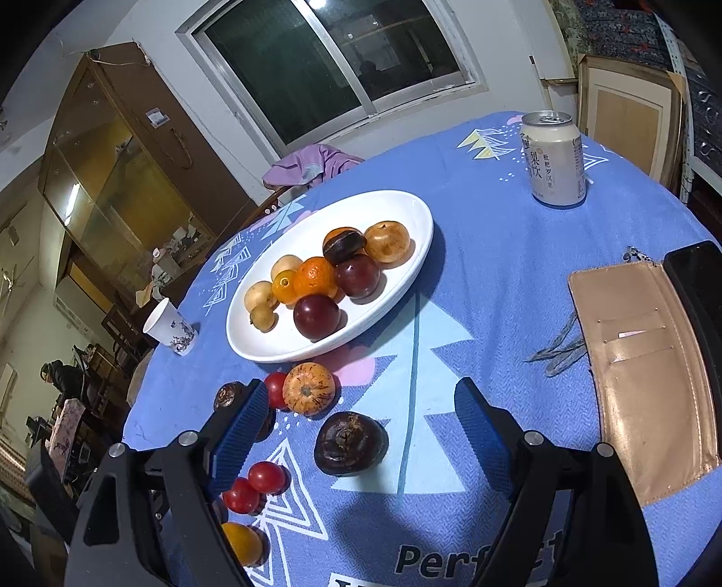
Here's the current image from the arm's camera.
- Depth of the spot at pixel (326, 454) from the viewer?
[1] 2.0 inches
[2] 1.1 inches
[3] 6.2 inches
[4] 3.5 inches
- 3
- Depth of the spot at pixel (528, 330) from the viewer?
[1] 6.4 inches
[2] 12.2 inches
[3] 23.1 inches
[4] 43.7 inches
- 1
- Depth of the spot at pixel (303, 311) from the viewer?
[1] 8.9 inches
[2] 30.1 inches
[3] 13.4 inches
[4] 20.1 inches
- 1
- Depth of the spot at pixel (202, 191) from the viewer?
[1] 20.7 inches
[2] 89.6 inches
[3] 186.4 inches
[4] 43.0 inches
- 4
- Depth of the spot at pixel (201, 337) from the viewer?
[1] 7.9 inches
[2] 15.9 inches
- 2
